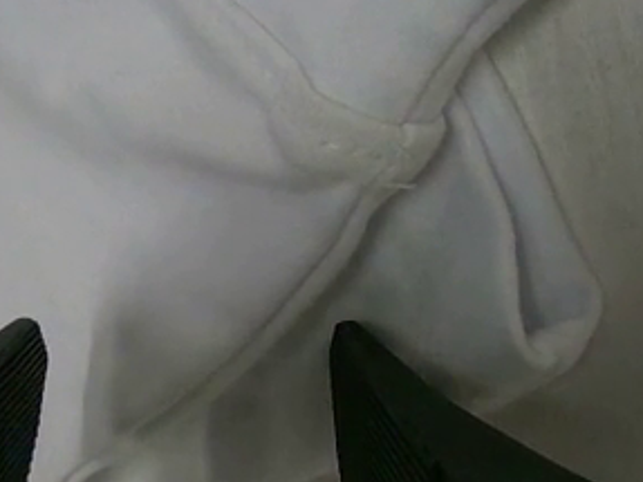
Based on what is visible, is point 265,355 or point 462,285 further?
point 265,355

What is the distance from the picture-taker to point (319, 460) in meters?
0.158

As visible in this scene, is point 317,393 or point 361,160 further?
point 317,393

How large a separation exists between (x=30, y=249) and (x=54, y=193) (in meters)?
0.016

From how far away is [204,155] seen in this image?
0.144m

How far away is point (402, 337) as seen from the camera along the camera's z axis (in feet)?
0.450

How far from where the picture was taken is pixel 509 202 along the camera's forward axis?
12.4 centimetres

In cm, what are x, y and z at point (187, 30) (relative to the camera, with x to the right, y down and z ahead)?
(-2.2, -3.4, 14.1)

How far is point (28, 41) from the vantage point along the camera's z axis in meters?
0.164

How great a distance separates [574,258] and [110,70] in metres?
0.083

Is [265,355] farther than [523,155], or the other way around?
[265,355]

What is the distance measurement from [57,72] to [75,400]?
68mm

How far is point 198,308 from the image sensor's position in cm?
15.4

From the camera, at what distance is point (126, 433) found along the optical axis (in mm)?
175

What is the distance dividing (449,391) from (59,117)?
0.089 m

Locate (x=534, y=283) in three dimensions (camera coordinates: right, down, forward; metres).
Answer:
(0.029, 0.006, 0.125)

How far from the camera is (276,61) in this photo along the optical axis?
5.18 inches

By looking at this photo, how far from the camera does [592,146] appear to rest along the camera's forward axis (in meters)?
0.120

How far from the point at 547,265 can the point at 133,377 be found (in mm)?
83

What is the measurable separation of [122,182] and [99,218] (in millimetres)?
10

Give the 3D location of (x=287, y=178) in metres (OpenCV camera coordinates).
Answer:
(-0.005, -0.010, 0.136)
